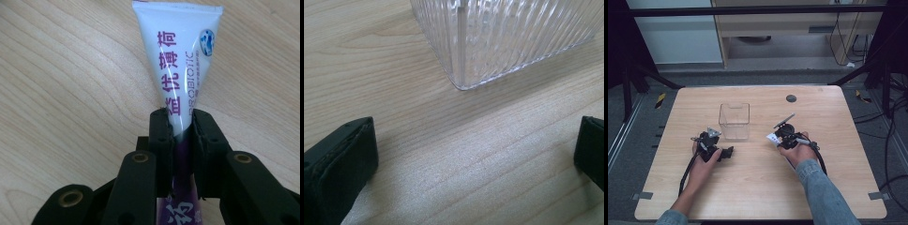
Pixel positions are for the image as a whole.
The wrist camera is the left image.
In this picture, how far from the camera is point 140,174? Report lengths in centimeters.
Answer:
6 centimeters
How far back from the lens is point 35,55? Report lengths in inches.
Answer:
6 inches
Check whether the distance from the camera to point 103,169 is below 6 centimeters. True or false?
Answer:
False
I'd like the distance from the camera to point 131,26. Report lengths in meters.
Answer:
0.15 meters
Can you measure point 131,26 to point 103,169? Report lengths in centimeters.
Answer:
11 centimeters
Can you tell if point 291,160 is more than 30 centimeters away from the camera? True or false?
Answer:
False
